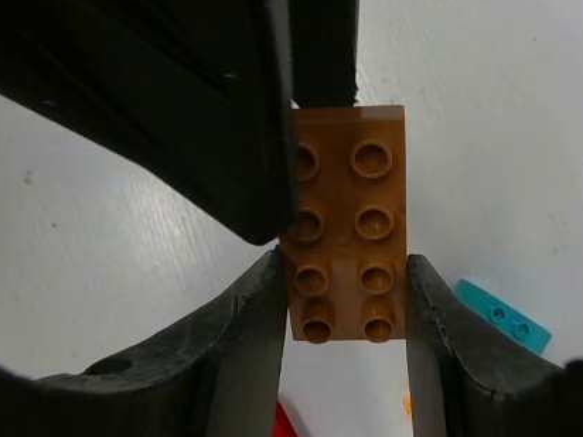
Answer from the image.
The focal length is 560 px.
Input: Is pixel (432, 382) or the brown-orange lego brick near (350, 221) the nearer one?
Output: pixel (432, 382)
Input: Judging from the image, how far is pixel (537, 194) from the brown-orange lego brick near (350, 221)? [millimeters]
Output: 254 millimeters
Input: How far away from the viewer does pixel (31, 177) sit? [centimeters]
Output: 37.1 centimeters
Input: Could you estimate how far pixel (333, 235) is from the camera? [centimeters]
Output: 13.2 centimeters
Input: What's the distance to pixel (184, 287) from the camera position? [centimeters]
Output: 35.6 centimeters
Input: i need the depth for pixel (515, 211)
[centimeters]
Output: 34.0 centimeters
